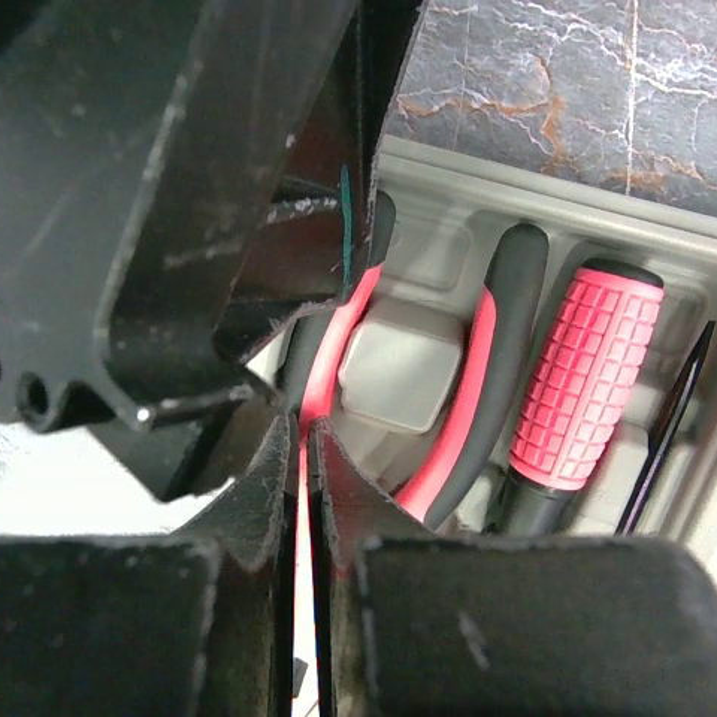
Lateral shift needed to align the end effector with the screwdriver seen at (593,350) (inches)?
It's 2.7 in to the right.
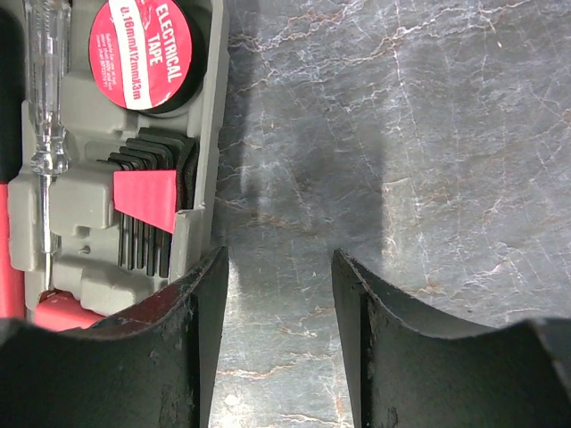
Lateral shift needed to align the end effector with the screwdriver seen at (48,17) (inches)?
It's 3.5 in to the left.
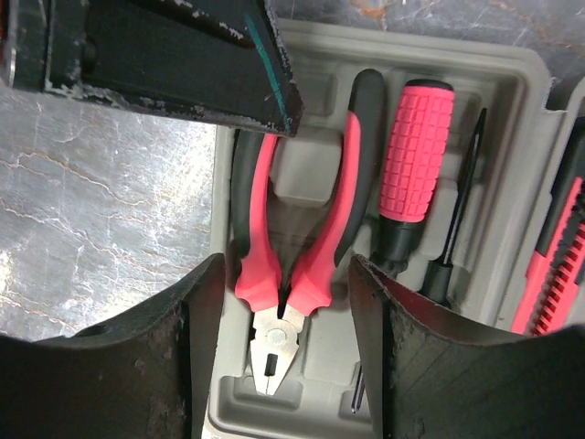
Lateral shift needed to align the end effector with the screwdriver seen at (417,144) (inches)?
It's 2.0 in to the right.
